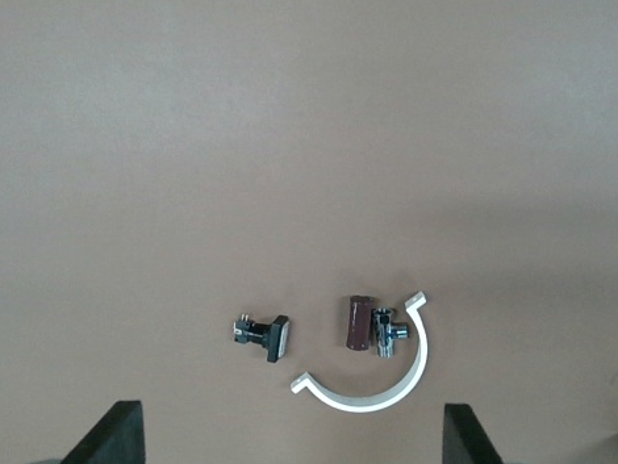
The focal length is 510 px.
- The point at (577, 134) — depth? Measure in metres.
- 0.573 m
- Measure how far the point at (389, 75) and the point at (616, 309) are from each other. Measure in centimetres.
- 39.4 cm
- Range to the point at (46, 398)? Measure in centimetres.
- 66.2 cm
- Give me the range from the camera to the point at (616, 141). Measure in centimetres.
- 57.2 cm
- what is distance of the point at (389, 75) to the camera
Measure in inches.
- 22.5 in
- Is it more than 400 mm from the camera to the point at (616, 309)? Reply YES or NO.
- YES
